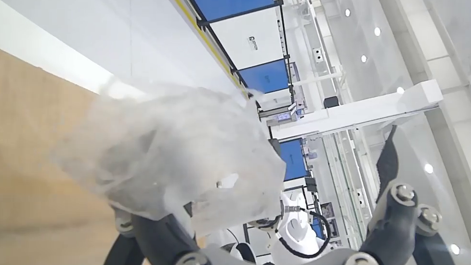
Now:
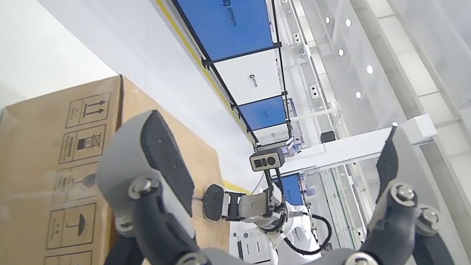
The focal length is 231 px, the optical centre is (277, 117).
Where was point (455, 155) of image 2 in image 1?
[459, 121]
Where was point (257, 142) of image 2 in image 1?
[259, 107]
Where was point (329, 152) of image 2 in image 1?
[332, 117]
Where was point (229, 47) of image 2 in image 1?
[226, 6]
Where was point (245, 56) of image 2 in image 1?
[244, 15]
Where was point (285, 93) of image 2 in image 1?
[287, 56]
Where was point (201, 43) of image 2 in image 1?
[194, 1]
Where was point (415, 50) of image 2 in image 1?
[427, 10]
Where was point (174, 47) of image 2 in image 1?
[164, 6]
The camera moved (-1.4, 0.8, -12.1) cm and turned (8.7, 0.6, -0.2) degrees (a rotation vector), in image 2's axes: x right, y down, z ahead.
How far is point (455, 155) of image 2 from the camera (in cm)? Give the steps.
In image 1: (459, 121)
Lens distortion: too large to triangulate
Depth by eye ≈ 471.8 cm
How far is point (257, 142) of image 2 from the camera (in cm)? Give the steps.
In image 1: (259, 107)
Lens distortion: small
Without the rotation = (259, 107) rotated by (-8.7, -0.6, 0.2) degrees = (256, 142)
Disparity in x = 256 - 257 = -1 px, too small to triangulate
Depth by eye ≈ 593.6 cm
